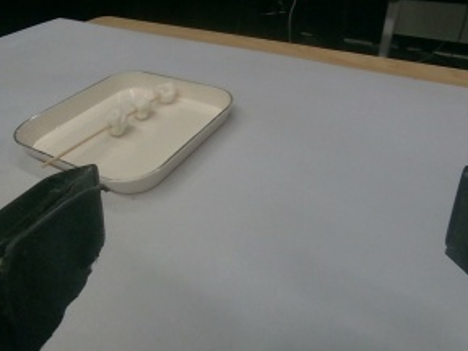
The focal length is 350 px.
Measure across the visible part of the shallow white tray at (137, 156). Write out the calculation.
Actual span ≈ 15.3 cm
Edges: (61, 168), (212, 87)
Span in the image = √((212 − 61)² + (168 − 87)²) = 171 px
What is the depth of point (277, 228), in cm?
22.3
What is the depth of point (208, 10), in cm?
145.6
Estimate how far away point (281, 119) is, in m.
0.32
